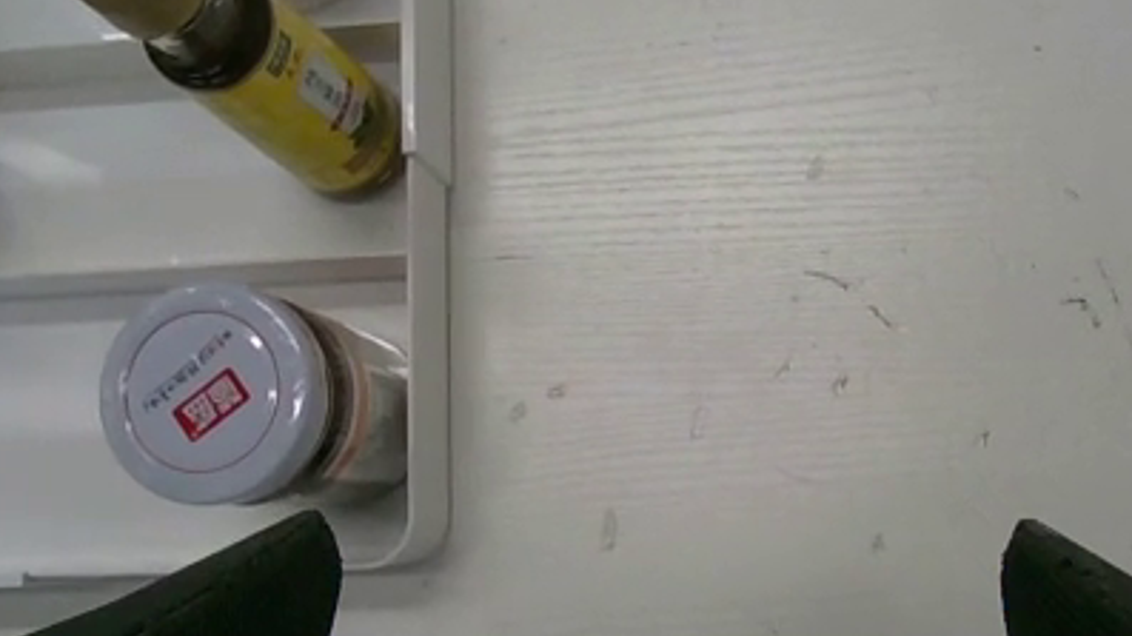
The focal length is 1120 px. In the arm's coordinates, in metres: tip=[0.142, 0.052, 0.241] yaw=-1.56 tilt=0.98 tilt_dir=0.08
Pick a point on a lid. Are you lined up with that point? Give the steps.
Lid: at (215, 403)
Where the gripper would land, going straight down: (768, 534)
Error right in the picture ≈ -0.143 m
Error up in the picture ≈ 0.034 m
Picture right, in the arm's axes = (cos(yaw), sin(yaw)) = (cos(-1.56), sin(-1.56)) = (0.011, -1.000)
Picture up, in the arm's axes = (-sin(yaw), cos(yaw)) = (1.000, 0.011)
Move = error right · picture right + error up · picture up = -0.143 · (0.011, -1.000) + 0.034 · (1.000, 0.011) = (0.032, 0.143) m
Goal = tip + move = (0.142, 0.052) + (0.032, 0.143) = (0.174, 0.195) m
Length of the move = √(0.032² + 0.143²) = 0.147 m
Lined up (within 0.02 m)? 0.147 ≥ 0.02, so no
